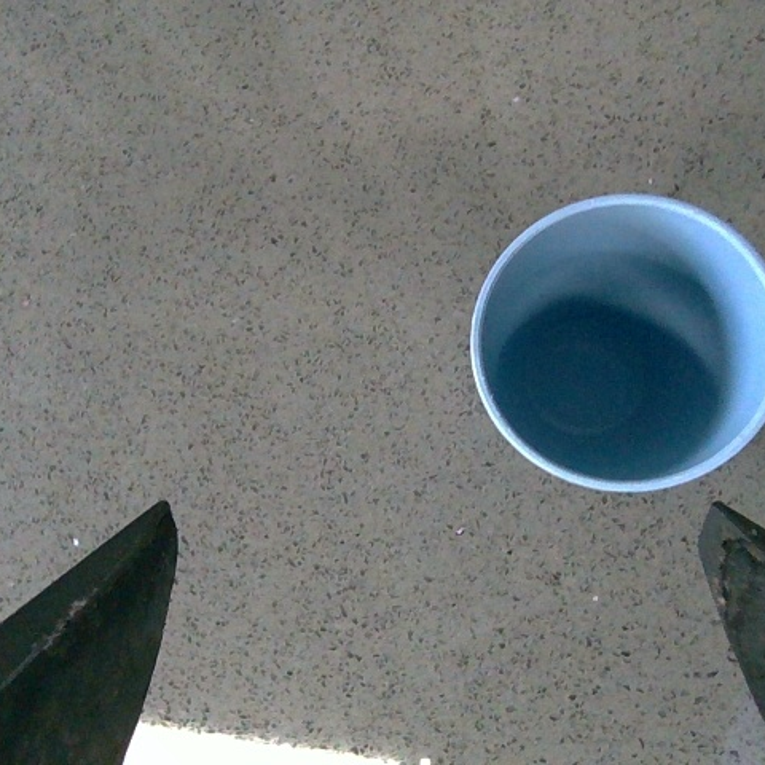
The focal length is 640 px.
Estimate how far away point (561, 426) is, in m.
0.260
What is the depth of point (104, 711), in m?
0.079
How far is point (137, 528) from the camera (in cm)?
9.0
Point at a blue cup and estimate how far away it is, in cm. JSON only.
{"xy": [633, 335], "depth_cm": 25.8}
